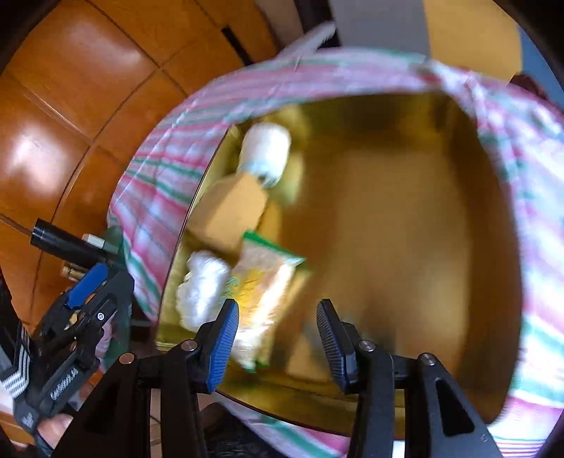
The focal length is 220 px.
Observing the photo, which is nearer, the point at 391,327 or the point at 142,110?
the point at 391,327

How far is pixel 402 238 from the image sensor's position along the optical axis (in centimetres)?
15.8

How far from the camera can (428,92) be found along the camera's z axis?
0.14 m

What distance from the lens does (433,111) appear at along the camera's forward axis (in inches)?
5.99

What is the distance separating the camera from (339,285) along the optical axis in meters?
0.17

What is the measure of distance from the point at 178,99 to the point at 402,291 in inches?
38.63

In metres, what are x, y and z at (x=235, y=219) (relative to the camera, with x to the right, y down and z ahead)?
(-0.039, -0.025, 0.202)

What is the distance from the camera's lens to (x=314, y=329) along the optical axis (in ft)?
0.53

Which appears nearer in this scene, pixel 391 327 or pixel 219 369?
pixel 219 369

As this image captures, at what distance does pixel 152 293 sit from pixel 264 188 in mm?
210

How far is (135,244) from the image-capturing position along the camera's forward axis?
32.4cm

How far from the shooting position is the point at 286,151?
23.4cm

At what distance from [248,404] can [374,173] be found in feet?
0.71

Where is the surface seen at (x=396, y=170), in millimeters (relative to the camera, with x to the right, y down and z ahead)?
(116, -74, 179)

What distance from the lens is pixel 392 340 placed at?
0.13 meters

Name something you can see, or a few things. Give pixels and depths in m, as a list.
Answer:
- tan sponge block (233, 208): 0.199 m
- gold tray (405, 113): 0.173 m
- rolled towel (268, 148): 0.220 m
- white plastic wad (203, 289): 0.183 m
- snack packet (261, 292): 0.168 m

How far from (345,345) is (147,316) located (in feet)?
0.98

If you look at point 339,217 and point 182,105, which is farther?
point 182,105
